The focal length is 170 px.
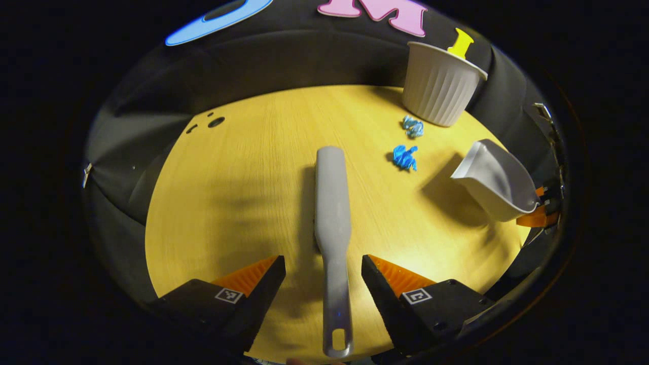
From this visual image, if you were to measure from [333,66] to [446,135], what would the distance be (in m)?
0.37

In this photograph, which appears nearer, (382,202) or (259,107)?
(382,202)

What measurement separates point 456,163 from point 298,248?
0.34 meters

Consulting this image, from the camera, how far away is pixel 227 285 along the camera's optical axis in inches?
2.94

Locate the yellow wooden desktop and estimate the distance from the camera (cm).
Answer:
[243,203], 20.1 cm

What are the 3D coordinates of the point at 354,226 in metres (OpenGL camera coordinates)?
(0.037, -0.056, -0.187)

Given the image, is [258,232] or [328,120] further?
[328,120]

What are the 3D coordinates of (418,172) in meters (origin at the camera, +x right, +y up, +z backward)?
(0.158, 0.026, -0.238)

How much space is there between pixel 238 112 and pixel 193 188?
0.846ft

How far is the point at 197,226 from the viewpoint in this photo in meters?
0.17

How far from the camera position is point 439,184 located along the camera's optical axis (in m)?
0.22

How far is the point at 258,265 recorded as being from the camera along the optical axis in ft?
0.37

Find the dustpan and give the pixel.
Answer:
(494, 179)

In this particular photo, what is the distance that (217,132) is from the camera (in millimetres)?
298

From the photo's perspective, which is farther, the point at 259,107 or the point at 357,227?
the point at 259,107

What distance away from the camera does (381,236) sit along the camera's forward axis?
0.18 m

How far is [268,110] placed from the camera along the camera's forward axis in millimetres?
339

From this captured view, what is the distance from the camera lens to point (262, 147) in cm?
26.3

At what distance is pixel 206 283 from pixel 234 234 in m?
0.12

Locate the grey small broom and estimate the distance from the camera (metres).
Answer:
(332, 203), 0.150 metres

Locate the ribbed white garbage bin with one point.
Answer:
(440, 84)
